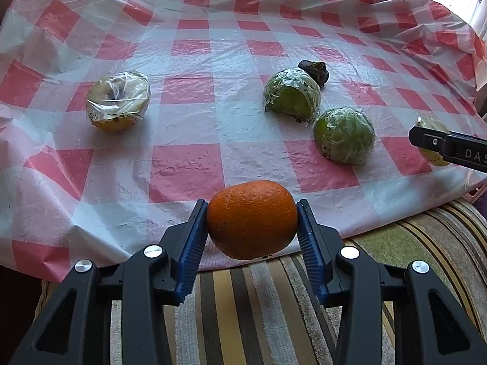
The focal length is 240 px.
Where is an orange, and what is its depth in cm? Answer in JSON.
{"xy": [251, 218], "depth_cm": 9.8}
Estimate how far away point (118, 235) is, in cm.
13.6
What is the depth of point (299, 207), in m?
0.110
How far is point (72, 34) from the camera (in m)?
0.245
